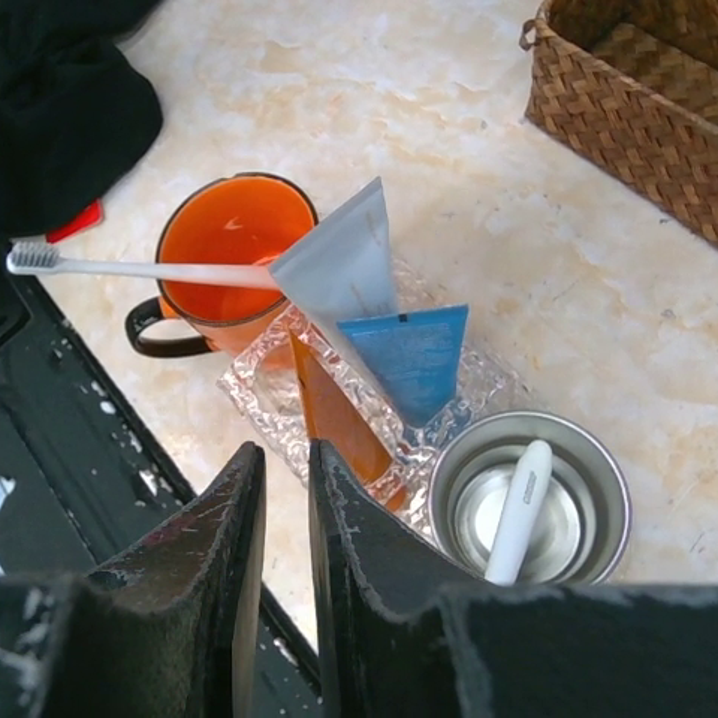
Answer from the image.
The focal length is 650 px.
Query: Asked to hand over the right-hand one of the two as seen in the picture, which would you give, the orange mug at [249, 216] or the white toothbrush at [36, 258]?
Result: the orange mug
Query: Going straight to the blue tube at [407, 344] from the white toothbrush at [36, 258], does the wrist move toward the image's right or left side?
Result: right
Query: If this image were mirrored top-to-bottom, would the blue tube at [407, 344] then be to the left or right of the orange mug at [249, 216]?
Result: right
Query: If this photo were converted to a disparity image with closer points shown lighter, which would be lighter, the blue tube at [407, 344] or the orange mug at [249, 216]?
Result: the blue tube
Query: In a y-up frame laid over the photo, is the y component of the offset vector from the orange mug at [249, 216] toward the blue tube at [407, 344] negative or positive?
Result: negative
